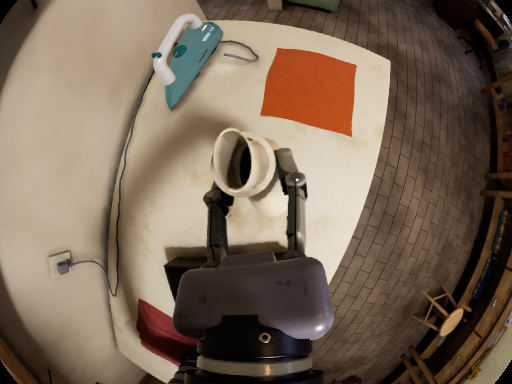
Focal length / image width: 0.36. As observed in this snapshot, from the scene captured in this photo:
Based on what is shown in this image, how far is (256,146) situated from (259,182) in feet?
0.08

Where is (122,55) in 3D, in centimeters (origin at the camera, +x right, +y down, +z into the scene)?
(-38.1, -39.0, 32.4)

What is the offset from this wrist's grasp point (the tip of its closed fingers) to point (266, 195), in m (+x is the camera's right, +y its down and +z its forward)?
(0.008, 0.015, -0.001)

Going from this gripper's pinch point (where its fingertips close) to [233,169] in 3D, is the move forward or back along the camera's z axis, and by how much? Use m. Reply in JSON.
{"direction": "back", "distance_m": 0.023}

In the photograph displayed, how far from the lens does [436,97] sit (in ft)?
3.19

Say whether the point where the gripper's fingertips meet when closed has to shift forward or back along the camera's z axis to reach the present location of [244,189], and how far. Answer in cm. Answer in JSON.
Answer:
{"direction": "back", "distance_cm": 5.1}

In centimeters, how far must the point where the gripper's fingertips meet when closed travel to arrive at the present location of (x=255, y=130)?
30.8

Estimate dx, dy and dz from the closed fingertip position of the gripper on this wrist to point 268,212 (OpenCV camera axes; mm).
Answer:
(13, 33, 56)

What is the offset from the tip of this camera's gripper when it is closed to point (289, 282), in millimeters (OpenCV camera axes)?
(11, 39, -79)

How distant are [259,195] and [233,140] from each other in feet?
0.14

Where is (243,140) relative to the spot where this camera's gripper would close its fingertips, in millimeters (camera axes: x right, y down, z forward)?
(-6, -14, -36)

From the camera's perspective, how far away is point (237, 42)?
400mm

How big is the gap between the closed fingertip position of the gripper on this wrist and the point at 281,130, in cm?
30.4

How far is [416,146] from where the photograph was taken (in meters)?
1.05

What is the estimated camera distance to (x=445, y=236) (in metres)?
1.01

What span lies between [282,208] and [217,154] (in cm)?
13.2

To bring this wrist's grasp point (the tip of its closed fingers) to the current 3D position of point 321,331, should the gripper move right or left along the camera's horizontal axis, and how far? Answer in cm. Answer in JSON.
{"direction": "right", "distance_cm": 1.9}

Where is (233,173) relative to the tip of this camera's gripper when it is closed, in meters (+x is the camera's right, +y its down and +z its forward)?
(-0.012, 0.002, -0.026)

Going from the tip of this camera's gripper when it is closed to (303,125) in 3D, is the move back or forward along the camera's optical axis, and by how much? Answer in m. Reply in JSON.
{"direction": "forward", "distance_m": 0.262}

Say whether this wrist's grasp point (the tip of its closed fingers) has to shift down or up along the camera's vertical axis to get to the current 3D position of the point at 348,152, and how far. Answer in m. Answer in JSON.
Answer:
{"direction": "up", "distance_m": 0.077}
